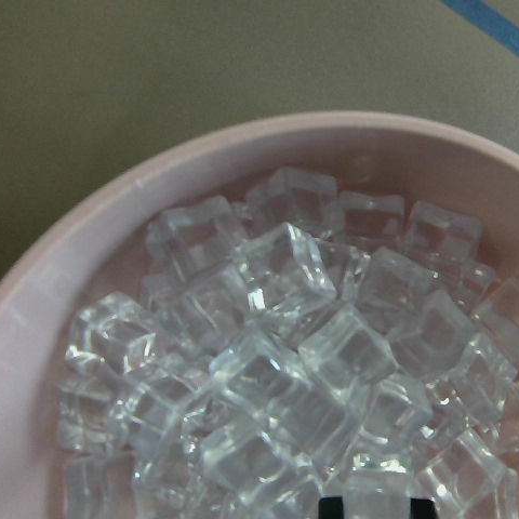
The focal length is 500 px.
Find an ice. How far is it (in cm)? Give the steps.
Position in the image: (194, 238)
Edges: (153, 256), (235, 217)
Size in the image = sqrt((235 - 153)^2 + (256 - 217)^2) = 91 px
True size: about 2.9 cm
Depth = focal length * true size / size in the image = 500 * 2.9 / 91 = 15.9 cm
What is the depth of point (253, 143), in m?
0.114
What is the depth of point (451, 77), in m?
0.221
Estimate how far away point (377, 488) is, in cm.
14.9
